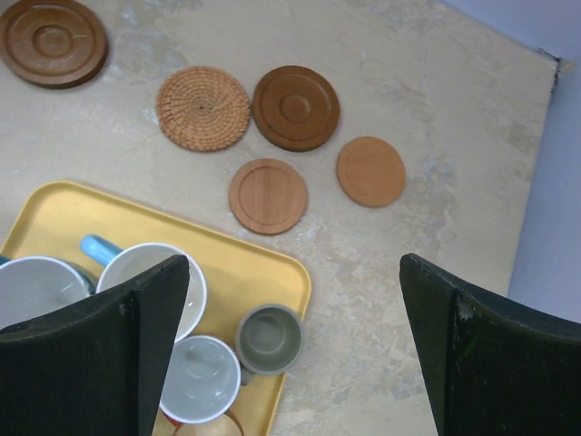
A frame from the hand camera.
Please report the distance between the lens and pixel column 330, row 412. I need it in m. 0.390
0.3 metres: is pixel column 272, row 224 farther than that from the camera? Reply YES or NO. YES
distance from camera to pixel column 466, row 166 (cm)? 48.1
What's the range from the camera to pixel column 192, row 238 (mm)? 391
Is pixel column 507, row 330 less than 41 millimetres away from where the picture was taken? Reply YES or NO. NO
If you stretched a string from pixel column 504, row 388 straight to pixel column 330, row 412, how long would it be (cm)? 35.9
